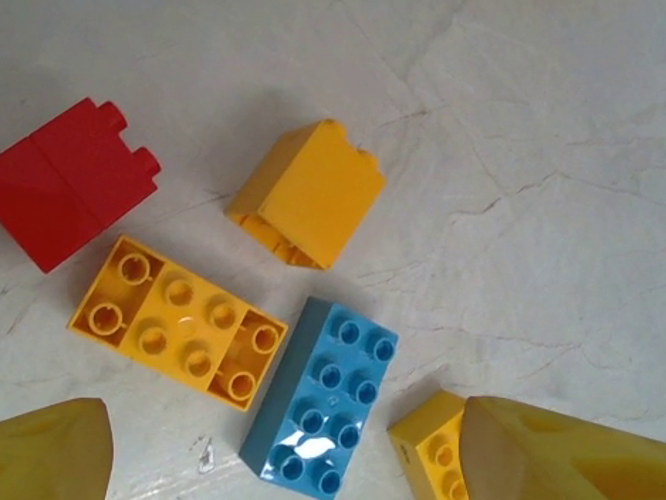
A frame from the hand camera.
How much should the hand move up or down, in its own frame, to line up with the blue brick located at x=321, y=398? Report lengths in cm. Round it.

down by 7

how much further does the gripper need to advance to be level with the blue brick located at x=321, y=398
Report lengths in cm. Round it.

8

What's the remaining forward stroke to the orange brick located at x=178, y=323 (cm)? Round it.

7

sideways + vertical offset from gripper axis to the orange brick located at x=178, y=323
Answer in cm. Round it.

left by 3, then down by 3

